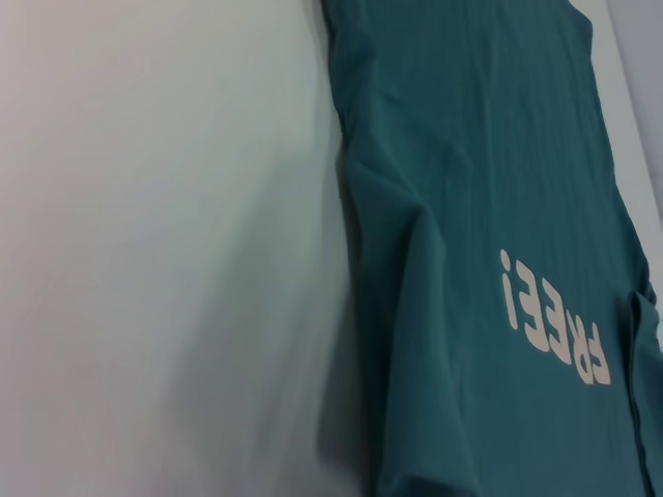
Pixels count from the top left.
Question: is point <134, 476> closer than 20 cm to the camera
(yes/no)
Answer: Yes

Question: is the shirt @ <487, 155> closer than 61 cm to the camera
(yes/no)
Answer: Yes

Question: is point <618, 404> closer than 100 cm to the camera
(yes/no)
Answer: Yes

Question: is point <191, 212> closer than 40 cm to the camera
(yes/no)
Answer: Yes

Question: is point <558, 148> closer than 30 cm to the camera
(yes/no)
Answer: No

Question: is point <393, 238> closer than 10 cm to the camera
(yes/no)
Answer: No

